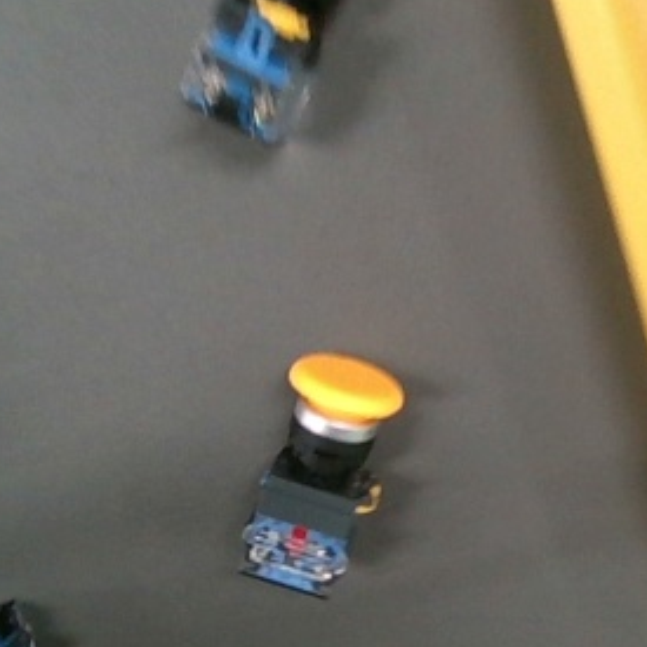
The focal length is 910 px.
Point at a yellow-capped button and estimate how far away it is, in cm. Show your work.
Pixel: (344, 387)
Endpoints: (295, 388), (401, 388)
Size in pixels = 401 - 295 = 106 px
True size ≈ 3.8 cm
Distance = focal length * true size / size in pixels = 910 * 3.8 / 106 = 32.6 cm
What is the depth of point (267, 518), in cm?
31.3
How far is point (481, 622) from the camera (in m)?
0.351
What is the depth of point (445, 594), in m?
0.348
